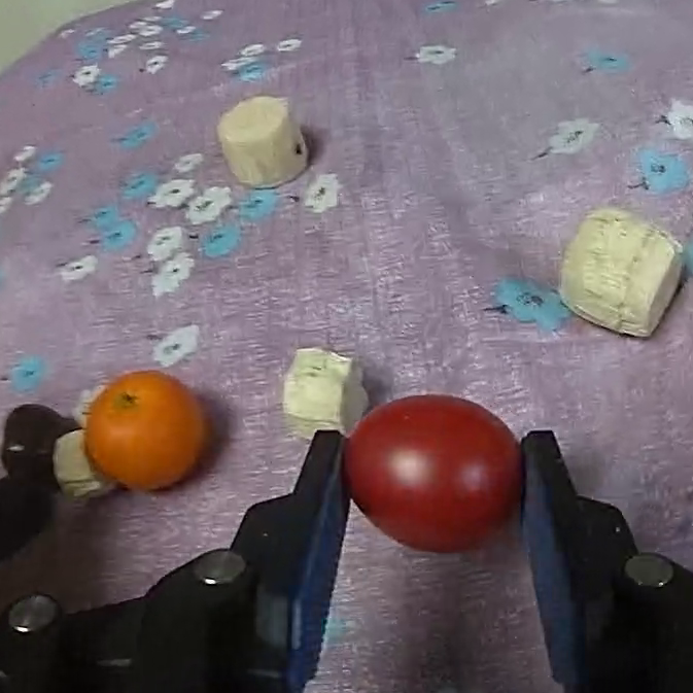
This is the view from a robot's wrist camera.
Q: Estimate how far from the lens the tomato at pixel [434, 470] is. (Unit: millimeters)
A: About 98 mm from the camera.
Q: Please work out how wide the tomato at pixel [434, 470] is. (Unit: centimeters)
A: It's about 2.9 cm across.
